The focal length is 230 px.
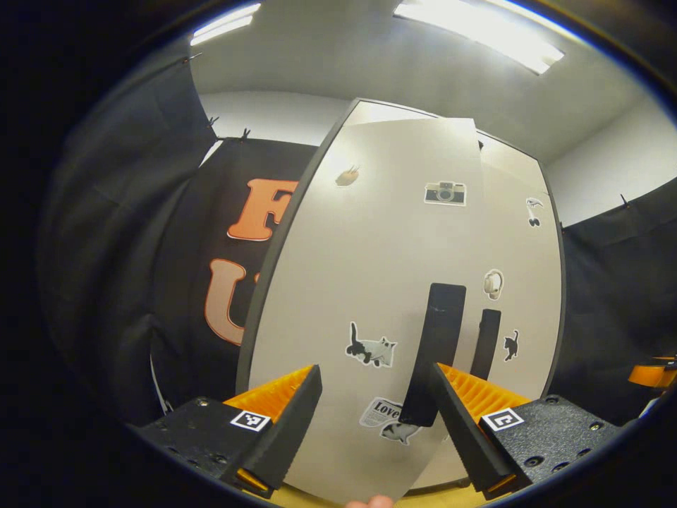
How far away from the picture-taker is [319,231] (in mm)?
283

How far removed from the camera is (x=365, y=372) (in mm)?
215

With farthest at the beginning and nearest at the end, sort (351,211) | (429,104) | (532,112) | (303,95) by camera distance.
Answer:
(303,95), (429,104), (532,112), (351,211)

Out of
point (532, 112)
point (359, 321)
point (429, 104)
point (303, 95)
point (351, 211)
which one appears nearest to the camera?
point (359, 321)

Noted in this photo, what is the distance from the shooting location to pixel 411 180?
0.279 metres

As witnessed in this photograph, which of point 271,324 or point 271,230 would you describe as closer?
point 271,324

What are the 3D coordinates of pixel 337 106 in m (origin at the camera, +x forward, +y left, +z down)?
(1.630, 0.082, -1.493)

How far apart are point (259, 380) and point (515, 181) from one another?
1.899 feet

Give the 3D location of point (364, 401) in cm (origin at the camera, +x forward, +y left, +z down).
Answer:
(20.3, -2.1, 18.9)

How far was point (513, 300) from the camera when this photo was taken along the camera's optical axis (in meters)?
0.244

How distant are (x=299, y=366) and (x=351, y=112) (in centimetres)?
52.6

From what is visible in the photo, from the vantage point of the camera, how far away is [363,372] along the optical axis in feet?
0.708

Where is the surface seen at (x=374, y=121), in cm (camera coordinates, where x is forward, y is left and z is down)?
(39.1, -6.2, -31.3)

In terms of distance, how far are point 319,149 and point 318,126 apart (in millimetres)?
1518

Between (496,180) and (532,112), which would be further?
(532,112)

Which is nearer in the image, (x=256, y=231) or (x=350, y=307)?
(x=350, y=307)

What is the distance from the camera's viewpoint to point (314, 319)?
24.5 cm

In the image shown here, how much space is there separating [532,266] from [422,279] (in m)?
0.217

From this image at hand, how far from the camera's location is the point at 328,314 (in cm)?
24.4

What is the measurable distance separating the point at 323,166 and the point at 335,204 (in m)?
0.089

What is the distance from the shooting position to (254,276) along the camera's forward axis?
71.9 centimetres

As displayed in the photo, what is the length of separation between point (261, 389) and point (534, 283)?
0.380 metres

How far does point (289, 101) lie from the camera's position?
5.216ft
